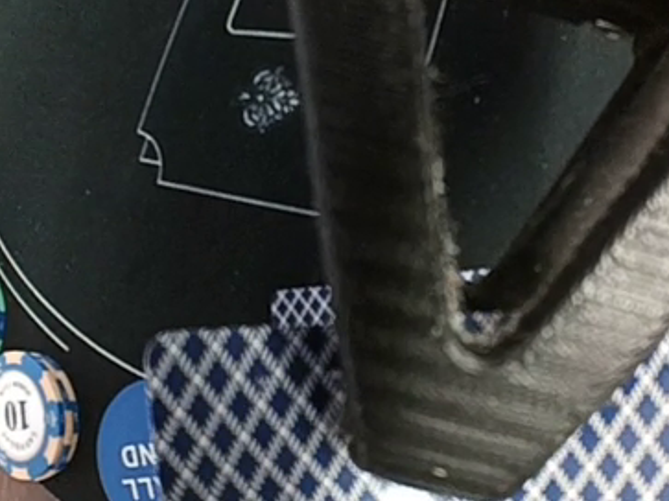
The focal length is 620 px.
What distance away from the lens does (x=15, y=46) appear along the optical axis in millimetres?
218

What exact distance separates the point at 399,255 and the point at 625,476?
3.2cm

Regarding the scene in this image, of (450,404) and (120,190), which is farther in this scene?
(120,190)

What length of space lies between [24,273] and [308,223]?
106 millimetres

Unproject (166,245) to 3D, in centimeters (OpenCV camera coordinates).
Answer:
(-4.9, -0.1, 17.7)

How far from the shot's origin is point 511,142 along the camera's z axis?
0.149 m

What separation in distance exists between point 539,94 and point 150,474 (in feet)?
0.483

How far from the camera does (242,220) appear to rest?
0.557 feet

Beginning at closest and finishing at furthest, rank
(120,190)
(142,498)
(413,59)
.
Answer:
(413,59) → (142,498) → (120,190)

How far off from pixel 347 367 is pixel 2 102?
0.219 meters

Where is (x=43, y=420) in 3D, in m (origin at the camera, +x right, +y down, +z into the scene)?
(-0.090, 0.050, 0.171)

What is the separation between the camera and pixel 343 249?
0.048 meters

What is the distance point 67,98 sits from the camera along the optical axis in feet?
0.661

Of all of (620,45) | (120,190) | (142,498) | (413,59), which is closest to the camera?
(413,59)

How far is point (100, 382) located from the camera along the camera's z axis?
0.178 m

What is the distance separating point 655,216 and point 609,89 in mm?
116

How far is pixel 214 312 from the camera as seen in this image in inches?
6.63

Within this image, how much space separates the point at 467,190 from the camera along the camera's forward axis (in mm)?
151

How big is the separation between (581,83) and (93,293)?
0.153m

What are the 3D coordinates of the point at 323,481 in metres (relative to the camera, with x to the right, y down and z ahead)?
(-0.002, 0.022, 0.057)

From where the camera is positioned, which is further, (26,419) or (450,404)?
(26,419)

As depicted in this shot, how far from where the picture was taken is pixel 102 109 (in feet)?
0.639

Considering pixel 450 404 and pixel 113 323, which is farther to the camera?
pixel 113 323
